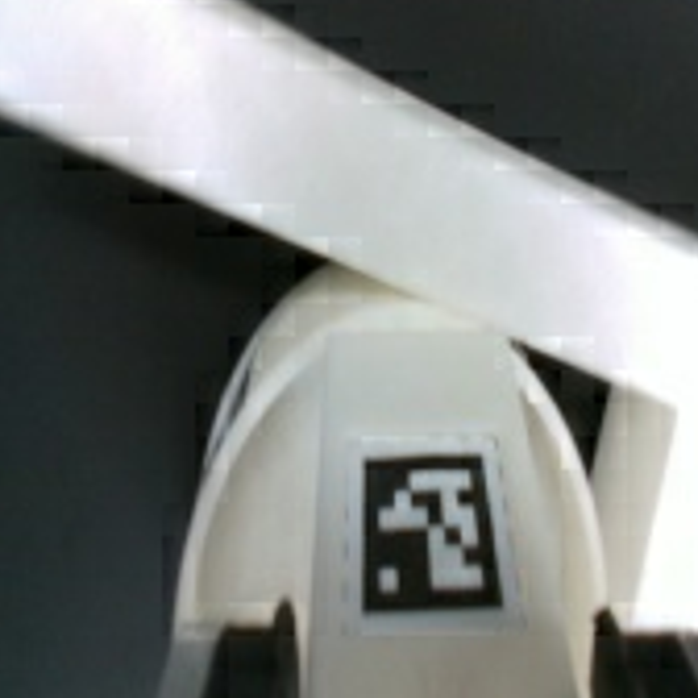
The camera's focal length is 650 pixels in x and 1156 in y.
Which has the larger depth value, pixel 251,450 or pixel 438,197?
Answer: Pixel 251,450
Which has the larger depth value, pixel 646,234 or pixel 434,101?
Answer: Pixel 434,101
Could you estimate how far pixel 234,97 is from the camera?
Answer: Roughly 123 millimeters
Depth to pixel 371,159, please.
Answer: Roughly 127 millimeters
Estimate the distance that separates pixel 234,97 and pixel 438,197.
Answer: Roughly 41 millimeters
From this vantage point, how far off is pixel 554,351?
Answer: Roughly 138 millimeters
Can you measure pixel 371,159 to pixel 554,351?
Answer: Roughly 46 millimeters
